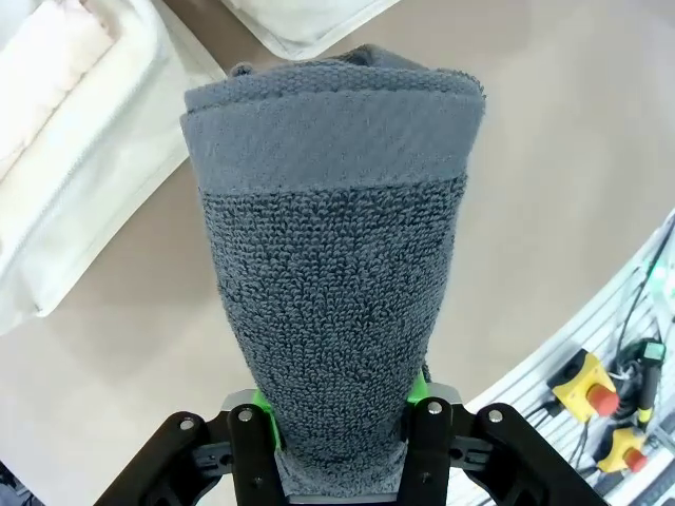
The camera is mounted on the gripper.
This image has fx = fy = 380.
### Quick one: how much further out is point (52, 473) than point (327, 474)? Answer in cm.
22.6 cm

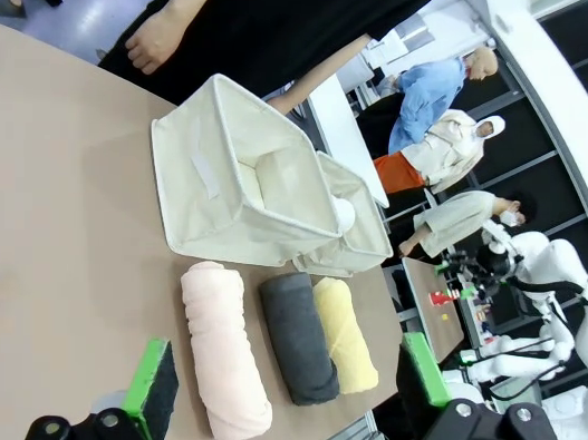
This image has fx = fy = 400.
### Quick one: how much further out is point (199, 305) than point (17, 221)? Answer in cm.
12.4 cm

